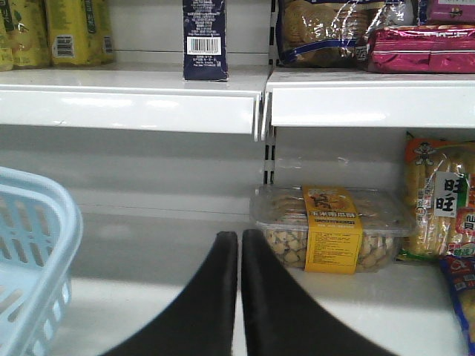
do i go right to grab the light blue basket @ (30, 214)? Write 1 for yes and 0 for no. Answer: 0
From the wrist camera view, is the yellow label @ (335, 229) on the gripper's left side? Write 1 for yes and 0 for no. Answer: 0
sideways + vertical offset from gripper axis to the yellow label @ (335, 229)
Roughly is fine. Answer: The sideways and vertical offset from the gripper's axis to the yellow label @ (335, 229) is 0.14m to the right and 0.20m down.
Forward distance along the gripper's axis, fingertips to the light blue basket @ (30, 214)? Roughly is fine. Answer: The remaining forward travel before the fingers are even with the light blue basket @ (30, 214) is 0.22m.
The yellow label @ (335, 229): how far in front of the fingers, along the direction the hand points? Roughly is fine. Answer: The along-axis distance from the fingertips to the yellow label @ (335, 229) works out to 0.34m.
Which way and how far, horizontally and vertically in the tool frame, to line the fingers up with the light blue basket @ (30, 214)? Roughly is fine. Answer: The sideways and vertical offset from the gripper's axis to the light blue basket @ (30, 214) is 0.20m to the left and 0.10m down.
